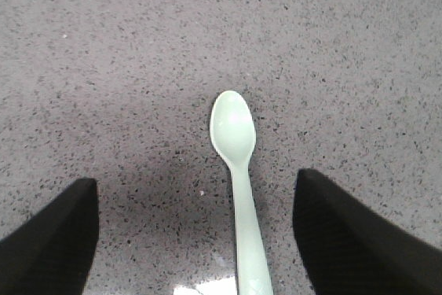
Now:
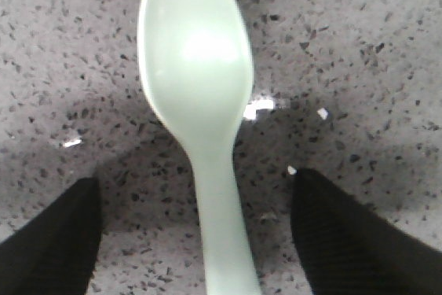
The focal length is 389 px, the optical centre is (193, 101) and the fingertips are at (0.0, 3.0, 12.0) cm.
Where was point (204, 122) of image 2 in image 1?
[235, 153]
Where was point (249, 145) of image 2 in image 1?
[253, 171]
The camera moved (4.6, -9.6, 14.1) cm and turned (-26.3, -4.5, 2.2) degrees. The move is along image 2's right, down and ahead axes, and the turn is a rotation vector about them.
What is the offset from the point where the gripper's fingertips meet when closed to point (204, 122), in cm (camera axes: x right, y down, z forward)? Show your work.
In image 1: (235, 153)
Lens distortion: small
Without the rotation = (235, 153) rotated by (26.3, 4.5, -2.2) degrees = (268, -34)
Parallax in y = -34 - 122 = -156 px
Pixels from centre = -34 - 101 = -135 px
Depth = (focal length × move down - pixels from centre × move ahead) / parallax = (389 × (-9.6) - (-135) × 14.1) / (-156) = (-3734.4 - (-1903.5)) / (-156) = -1830.9 / (-156) = 11.7 cm
Right of the camera = (x - centre x) × depth / focal length = (204 - 193) × 11.7 / 389 = 0.3 cm
Down from the camera = (y - centre y) × depth / focal length = (122 - 101) × 11.7 / 389 = 0.6 cm
Offset = (right, down, depth) - fingertips = (0.3, 0.6, 11.7) - (0.0, 3.0, 12.0) = (0.3, -2.4, -0.3) cm
Between the fingers? no
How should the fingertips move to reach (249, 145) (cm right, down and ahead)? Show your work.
In image 1: (253, 171)
Lens distortion: small
Without the rotation = (253, 171) rotated by (26.3, 4.5, -2.2) degrees = (286, -15)
Parallax in y = -15 - 145 = -160 px
Pixels from centre = -15 - 101 = -116 px
Depth = (focal length × move down - pixels from centre × move ahead) / parallax = (389 × (-9.6) - (-116) × 14.1) / (-160) = (-3734.4 - (-1635.6)) / (-160) = -2098.8 / (-160) = 13.1 cm
Right of the camera = (x - centre x) × depth / focal length = (249 - 193) × 13.1 / 389 = 1.9 cm
Down from the camera = (y - centre y) × depth / focal length = (145 - 101) × 13.1 / 389 = 1.5 cm
Offset = (right, down, depth) - fingertips = (1.9, 1.5, 13.1) - (0.0, 3.0, 12.0) = (1.9, -1.5, 1.1) cm
Between the fingers? no
